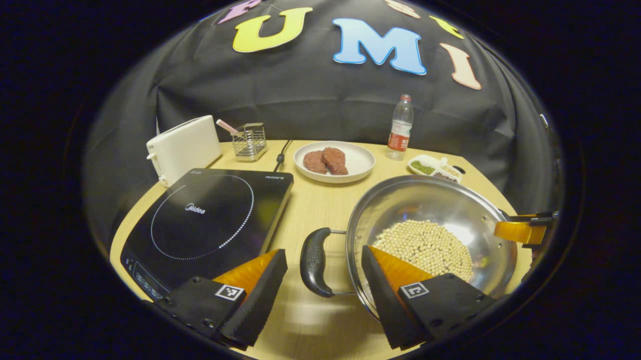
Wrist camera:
I want to know how far pixel (409, 87) is from the camera. Use centimeters. Return JSON.
Answer: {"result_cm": 39.9}
What depth would a depth sensor at the camera report for pixel (357, 222), in centimeters? Return JSON.
Answer: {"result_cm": 17.3}
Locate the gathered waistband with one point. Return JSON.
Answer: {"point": null}
At which pixel can you see the pot, and how far away, in centimeters? Return JSON.
Answer: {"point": [430, 210], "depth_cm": 24.3}
Point to the table. Return JSON.
Answer: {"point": [320, 200]}
What's the camera depth reading for the cooktop, in centimeters? Return JSON.
Answer: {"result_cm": 18.4}
